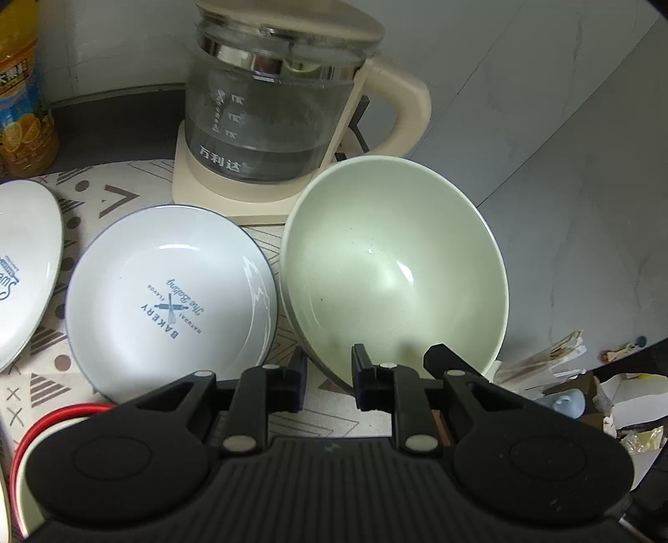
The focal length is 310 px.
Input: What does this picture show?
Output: A black gripper reaches toward a pale green bowl beside white plates, with a glass kettle and an orange drink bottle behind them.
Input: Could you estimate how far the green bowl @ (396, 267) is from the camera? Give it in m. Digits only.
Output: 0.225
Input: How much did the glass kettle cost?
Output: Can't tell from the photo.
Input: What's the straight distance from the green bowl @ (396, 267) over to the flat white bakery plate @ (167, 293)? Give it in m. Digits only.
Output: 0.191
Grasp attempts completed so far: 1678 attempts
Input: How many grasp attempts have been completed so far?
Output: So far, 1678 grasp attempts have been completed.
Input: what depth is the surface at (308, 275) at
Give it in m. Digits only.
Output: 0.198
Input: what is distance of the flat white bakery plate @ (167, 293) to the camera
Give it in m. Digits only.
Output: 0.243
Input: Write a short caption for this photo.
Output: Robot gripper over kitchen dishes
